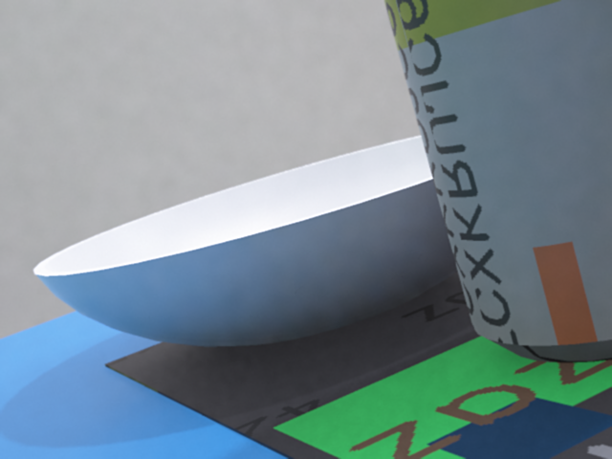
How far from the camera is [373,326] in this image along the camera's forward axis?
0.27m

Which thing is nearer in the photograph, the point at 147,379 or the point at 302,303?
the point at 302,303

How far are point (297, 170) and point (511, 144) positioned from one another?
20.7cm

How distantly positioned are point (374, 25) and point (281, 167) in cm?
51.1

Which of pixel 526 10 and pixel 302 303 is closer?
pixel 526 10

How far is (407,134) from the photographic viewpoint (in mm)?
3094

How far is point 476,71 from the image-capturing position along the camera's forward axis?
7.40 inches

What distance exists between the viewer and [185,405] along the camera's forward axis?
25.2cm

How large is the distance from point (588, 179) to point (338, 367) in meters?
0.09

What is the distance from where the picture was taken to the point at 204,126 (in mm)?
3088

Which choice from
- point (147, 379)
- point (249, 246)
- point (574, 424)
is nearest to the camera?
point (574, 424)

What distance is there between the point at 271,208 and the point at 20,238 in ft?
9.45

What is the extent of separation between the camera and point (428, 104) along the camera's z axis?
202 mm

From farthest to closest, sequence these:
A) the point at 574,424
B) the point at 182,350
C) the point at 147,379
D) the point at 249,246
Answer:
1. the point at 182,350
2. the point at 147,379
3. the point at 249,246
4. the point at 574,424

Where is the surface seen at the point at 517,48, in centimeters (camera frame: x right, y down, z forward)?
(3.8, -3.2, 18.2)

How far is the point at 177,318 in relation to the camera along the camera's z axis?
0.26 m

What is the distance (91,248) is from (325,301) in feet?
0.39

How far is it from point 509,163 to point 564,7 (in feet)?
0.10

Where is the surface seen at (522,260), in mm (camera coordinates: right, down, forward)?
(41, 6, 193)

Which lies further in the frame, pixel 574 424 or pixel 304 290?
pixel 304 290

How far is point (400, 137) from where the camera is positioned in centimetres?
309.5

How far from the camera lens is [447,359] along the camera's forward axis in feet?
0.74

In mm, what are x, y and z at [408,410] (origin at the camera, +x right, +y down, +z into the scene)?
(20, 36, 200)
